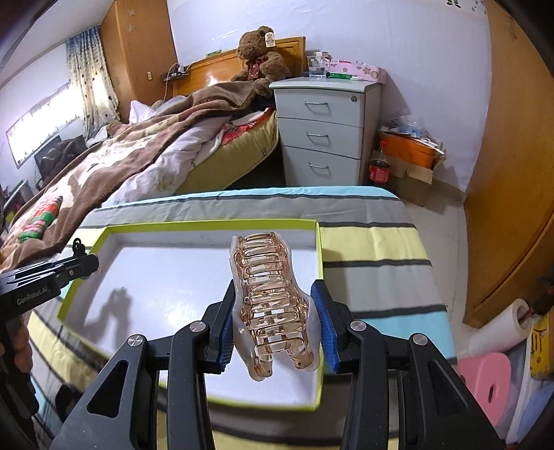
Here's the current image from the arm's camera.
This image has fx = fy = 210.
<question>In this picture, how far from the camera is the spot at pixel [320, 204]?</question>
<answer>about 10.0 inches</answer>
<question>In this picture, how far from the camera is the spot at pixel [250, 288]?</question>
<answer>about 4.0 inches</answer>
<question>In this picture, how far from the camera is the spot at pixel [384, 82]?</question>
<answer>about 30.8 inches</answer>
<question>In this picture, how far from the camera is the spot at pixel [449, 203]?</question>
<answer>about 36.8 inches</answer>
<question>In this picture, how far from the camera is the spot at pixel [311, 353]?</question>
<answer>about 3.3 inches</answer>
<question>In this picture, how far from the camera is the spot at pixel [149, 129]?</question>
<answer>about 37.2 inches</answer>
